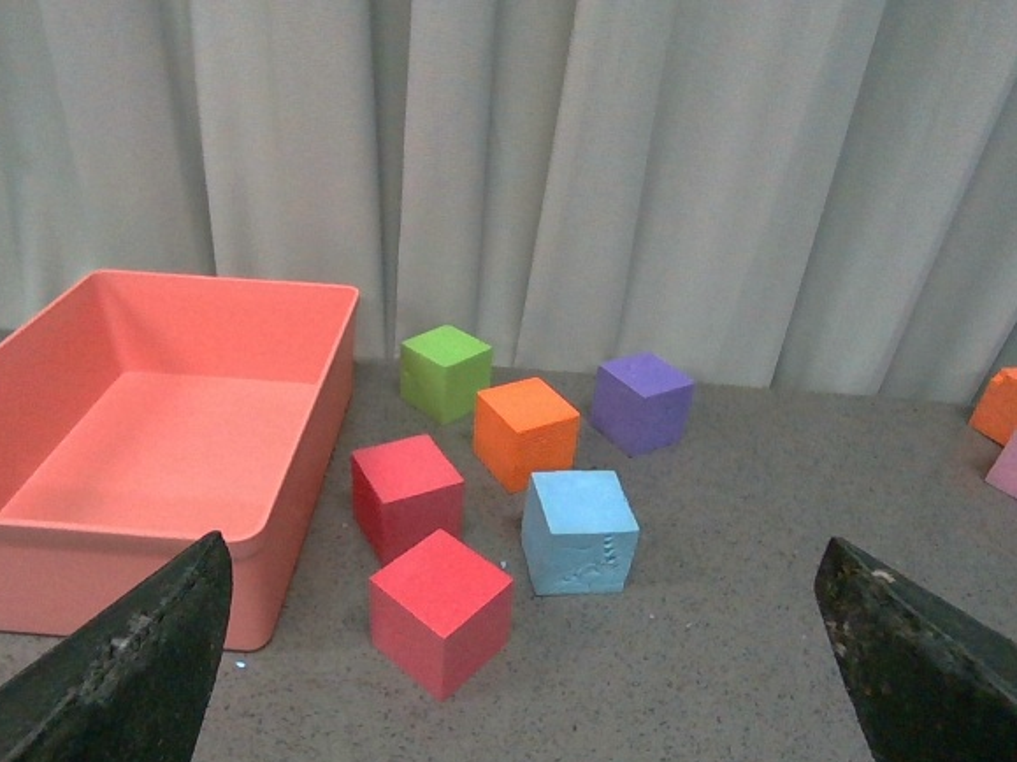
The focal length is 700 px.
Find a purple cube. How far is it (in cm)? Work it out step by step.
Pixel: (640, 404)
Edges: (632, 456), (649, 355)
Size in pixels = √((649 - 632)² + (456 - 355)²) = 102 px
Physical size ≈ 9.2 cm
Depth = focal length × physical size / size in pixels = 700 × 9.2 / 102 = 63.1 cm
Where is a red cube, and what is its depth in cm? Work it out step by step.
Pixel: (441, 604)
Edges: (388, 564), (492, 654)
Size in pixels = √((492 - 388)² + (654 - 564)²) = 138 px
Physical size ≈ 8.0 cm
Depth = focal length × physical size / size in pixels = 700 × 8.0 / 138 = 40.6 cm
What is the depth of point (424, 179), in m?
0.611
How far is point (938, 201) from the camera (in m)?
0.595
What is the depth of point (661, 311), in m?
0.687
